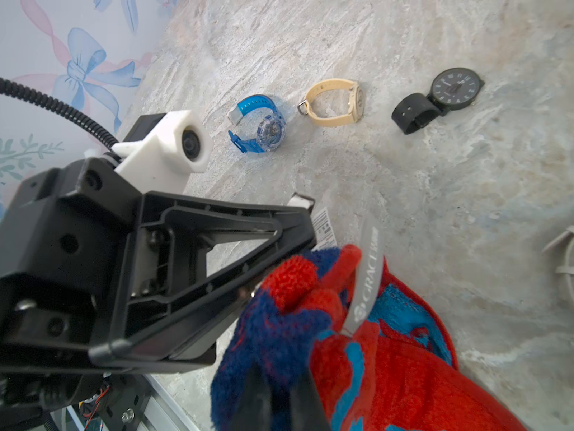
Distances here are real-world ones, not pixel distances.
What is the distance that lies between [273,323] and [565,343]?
0.729 feet

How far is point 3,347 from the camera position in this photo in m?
0.072

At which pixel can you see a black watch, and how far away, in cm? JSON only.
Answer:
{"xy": [442, 95], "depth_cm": 23.0}

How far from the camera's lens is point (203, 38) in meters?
0.445

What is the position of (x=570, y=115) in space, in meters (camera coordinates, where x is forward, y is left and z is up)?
(0.195, -0.230, 0.075)

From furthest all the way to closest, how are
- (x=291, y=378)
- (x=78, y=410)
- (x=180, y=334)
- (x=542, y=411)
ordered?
1. (x=78, y=410)
2. (x=542, y=411)
3. (x=180, y=334)
4. (x=291, y=378)

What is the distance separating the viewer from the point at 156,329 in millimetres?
82

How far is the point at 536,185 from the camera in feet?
0.635

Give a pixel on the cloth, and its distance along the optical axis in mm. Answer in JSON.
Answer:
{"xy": [405, 372], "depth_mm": 182}

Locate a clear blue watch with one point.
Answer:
(267, 126)

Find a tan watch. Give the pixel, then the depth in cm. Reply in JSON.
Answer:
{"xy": [333, 102], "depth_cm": 29.2}

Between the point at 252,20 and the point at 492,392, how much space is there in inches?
20.41

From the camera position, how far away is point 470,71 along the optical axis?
0.742ft

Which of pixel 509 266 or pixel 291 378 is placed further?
pixel 509 266

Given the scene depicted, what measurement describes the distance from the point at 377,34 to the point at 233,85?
0.213m

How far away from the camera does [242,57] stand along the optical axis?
0.386m

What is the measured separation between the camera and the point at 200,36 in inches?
17.84

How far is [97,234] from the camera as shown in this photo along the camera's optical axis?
0.098m

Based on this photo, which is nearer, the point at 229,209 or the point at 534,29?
the point at 229,209

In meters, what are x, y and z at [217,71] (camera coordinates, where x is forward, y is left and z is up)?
(0.404, 0.117, 0.224)

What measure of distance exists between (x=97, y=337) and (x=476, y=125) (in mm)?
300
